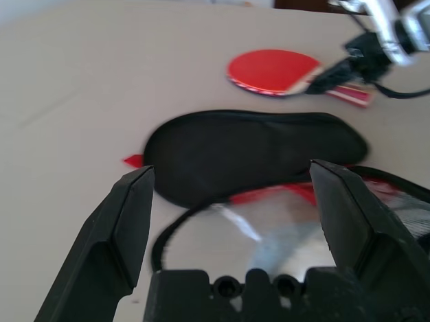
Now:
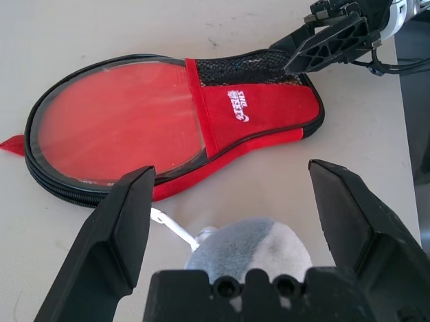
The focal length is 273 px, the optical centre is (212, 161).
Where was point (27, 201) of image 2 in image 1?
hidden
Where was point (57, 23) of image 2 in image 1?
[162, 80]
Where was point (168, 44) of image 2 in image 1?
[246, 98]
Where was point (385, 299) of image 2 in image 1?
on the gripper
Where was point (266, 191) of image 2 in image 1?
hidden
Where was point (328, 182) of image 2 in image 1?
on the gripper
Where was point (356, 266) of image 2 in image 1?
on the gripper
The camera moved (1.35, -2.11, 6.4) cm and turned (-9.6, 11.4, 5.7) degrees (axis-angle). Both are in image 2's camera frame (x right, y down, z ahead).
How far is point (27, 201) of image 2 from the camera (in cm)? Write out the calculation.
In image 1: hidden, so can't triangulate
Estimated depth ≈ 23.5 cm
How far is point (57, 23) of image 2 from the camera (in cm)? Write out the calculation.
In image 1: (162, 80)
Lens distortion: small
Without the rotation = (162, 80) rotated by (9.6, -11.4, -5.7) degrees = (86, 29)
Shift in x = 86 - 57 = 29 px
Pixels from centre = 86 - 212 = -126 px
Depth = (focal length * move right - pixels from centre * move ahead) / shift = (273 * 1.35 - (-126) * 6.4) / 29 = (368.55 - (-806.4)) / 29 = 1174.95 / 29 = 40.5 cm
